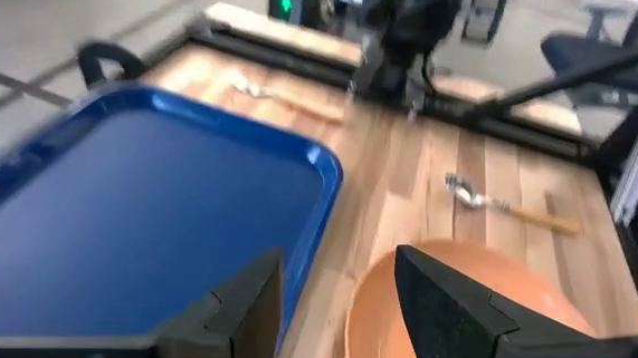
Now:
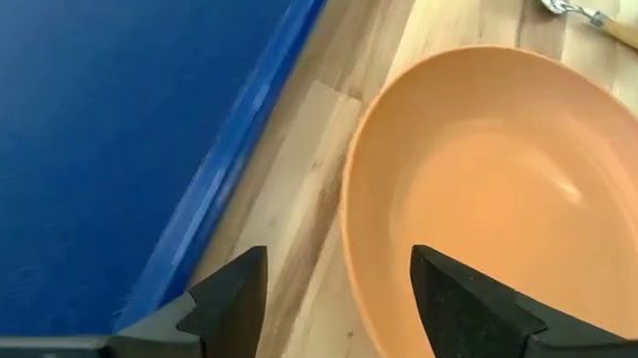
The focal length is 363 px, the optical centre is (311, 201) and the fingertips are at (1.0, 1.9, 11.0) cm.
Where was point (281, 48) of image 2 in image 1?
[307, 244]
